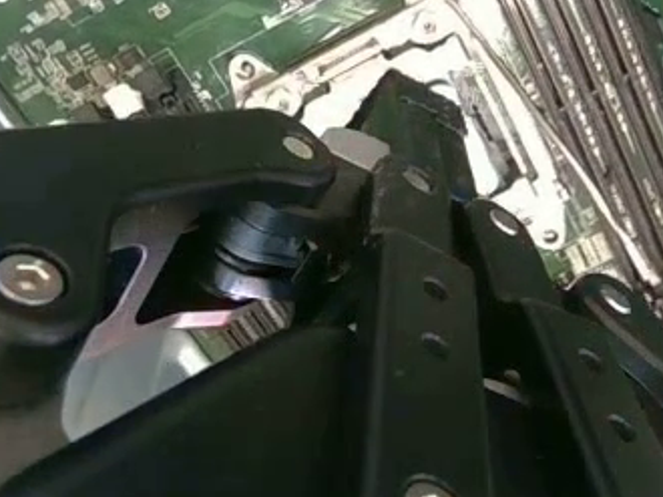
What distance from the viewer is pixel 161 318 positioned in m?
0.11

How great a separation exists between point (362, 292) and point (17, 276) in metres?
0.04

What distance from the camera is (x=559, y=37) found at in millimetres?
221

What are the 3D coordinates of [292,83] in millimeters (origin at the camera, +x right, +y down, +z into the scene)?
(-11, -47, 224)

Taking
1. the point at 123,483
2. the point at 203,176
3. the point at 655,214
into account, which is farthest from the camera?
the point at 655,214

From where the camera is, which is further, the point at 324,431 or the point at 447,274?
the point at 447,274

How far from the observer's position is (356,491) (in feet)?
0.22

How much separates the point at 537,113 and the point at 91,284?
0.18 metres

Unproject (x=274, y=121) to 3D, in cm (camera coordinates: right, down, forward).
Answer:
(-0.9, -1.9, 12.0)

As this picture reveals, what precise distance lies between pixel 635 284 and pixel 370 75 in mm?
115

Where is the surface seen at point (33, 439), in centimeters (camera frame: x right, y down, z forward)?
(-2.7, 1.7, 7.4)

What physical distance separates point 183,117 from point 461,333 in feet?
0.16

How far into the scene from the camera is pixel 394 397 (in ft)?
0.25

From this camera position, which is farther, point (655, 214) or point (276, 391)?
point (655, 214)

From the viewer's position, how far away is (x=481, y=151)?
23.3 centimetres

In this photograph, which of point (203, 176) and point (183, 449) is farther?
point (203, 176)

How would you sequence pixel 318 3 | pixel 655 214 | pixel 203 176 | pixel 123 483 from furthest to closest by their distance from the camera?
pixel 655 214 → pixel 318 3 → pixel 203 176 → pixel 123 483

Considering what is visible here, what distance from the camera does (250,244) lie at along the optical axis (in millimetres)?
114

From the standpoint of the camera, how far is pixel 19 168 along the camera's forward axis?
0.278ft

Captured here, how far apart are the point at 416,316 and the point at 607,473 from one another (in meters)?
0.03

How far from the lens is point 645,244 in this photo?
0.26m

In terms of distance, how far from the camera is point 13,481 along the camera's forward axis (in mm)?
63
